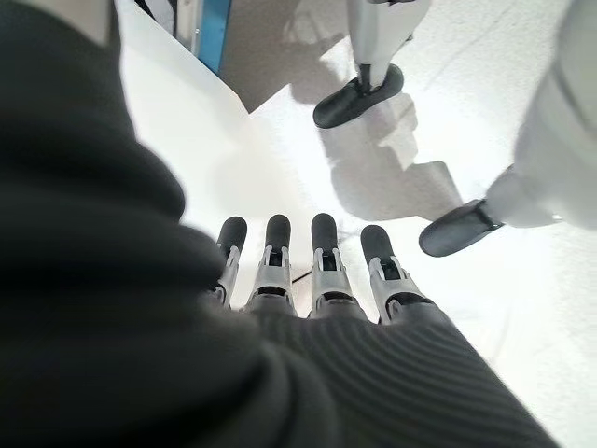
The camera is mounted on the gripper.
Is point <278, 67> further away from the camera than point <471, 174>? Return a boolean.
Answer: true
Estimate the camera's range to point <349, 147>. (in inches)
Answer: 22.0 inches
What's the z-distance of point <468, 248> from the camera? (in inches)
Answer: 19.2 inches
